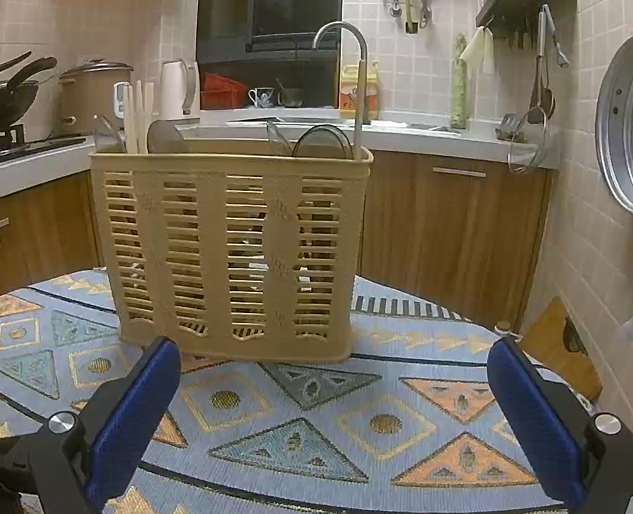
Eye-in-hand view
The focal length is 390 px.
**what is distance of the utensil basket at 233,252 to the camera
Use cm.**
Approx. 23.7cm

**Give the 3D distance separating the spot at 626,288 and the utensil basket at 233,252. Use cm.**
Approx. 62.9cm

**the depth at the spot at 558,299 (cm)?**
Approx. 78.8cm

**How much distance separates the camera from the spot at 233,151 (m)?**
Approx. 0.279m

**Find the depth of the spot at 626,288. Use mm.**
Approx. 492mm

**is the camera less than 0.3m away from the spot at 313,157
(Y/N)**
Y

